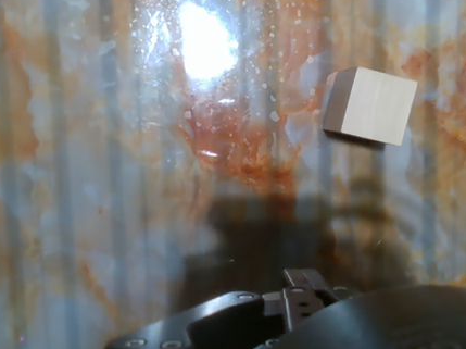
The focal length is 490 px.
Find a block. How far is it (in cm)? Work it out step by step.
Location: (372, 95)
Opposite edges: (330, 95), (408, 115)
Apparent span = √((408 − 330)² + (115 − 95)²) = 81 px
Actual span ≈ 6.3 cm
Distance from the camera = focal length × actual span / apparent span = 490 × 6.3 / 81 = 38.1 cm
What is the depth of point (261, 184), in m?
0.427
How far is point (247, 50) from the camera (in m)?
0.414
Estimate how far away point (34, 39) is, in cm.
40.9
